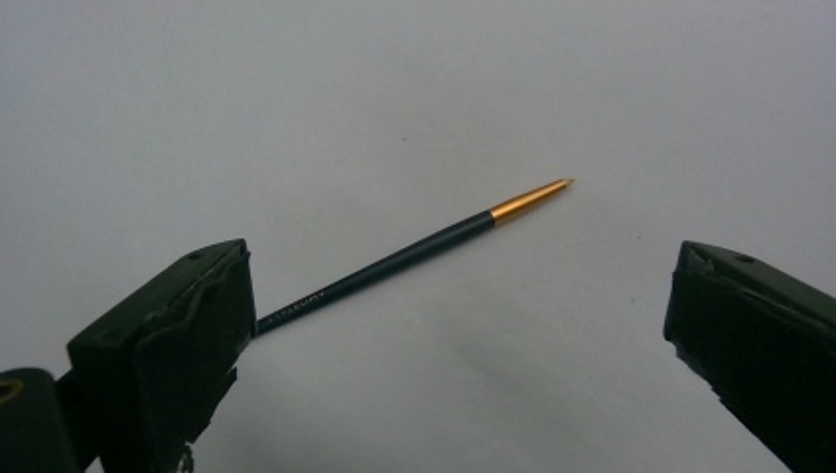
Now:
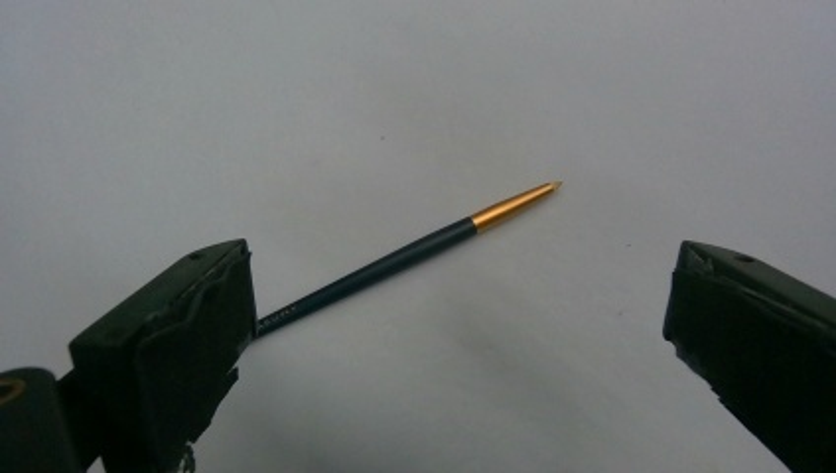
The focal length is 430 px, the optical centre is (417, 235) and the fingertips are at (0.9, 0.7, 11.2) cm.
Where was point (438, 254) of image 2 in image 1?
[452, 248]
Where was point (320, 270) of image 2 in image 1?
[323, 274]
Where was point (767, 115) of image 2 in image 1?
[766, 119]
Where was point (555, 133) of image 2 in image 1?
[565, 134]
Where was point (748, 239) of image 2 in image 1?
[748, 238]
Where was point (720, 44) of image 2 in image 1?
[719, 53]
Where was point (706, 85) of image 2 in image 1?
[707, 91]
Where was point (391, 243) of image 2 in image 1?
[408, 238]
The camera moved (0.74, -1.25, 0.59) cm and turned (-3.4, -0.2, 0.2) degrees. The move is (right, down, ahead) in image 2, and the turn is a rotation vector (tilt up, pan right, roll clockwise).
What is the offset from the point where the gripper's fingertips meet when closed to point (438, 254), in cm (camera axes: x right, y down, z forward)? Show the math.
Match in image 1: (452, 248)
Lens distortion: small
Without the rotation = (452, 248) rotated by (3.4, 0.2, -0.2) degrees = (454, 222)
Shift in y = 222 − 254 = -32 px
Pixels from centre = 222 − 235 = -13 px
Depth = (focal length × move down − pixels from centre × move ahead) ÷ shift = (430 × (-1.25) − (-13) × 0.59) ÷ (-32) = (-537.5 − (-7.67)) ÷ (-32) = -529.83 ÷ (-32) = 16.6 cm
Right of the camera = (x − centre x) × depth ÷ focal length = (438 − 417) × 16.6 ÷ 430 = 0.8 cm
Down from the camera = (y − centre y) × depth ÷ focal length = (254 − 235) × 16.6 ÷ 430 = 0.7 cm
Offset = (right, down, depth) − fingertips = (0.8, 0.7, 16.6) − (0.9, 0.7, 11.2) = (-0.1, 0.0, 5.4) cm
Is that point where the fingertips would close? no
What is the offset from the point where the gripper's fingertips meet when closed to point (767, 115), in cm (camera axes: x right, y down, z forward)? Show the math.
Match in image 1: (766, 119)
Lens distortion: small
Without the rotation = (766, 119) rotated by (3.4, 0.2, -0.2) degrees = (774, 90)
Shift in y = 90 − 115 = -25 px
Pixels from centre = 90 − 235 = -145 px
Depth = (focal length × move down − pixels from centre × move ahead) ÷ shift = (430 × (-1.25) − (-145) × 0.59) ÷ (-25) = (-537.5 − (-85.55)) ÷ (-25) = -451.95 ÷ (-25) = 18.1 cm
Right of the camera ≈ 14.9 cm
Down from the camera ≈ -5.1 cm
Offset = (right, down, depth) − fingertips = (14.9, -5.1, 18.1) − (0.9, 0.7, 11.2) = (14.0, -5.8, 6.9) cm
Is that point where the fingertips would close? no
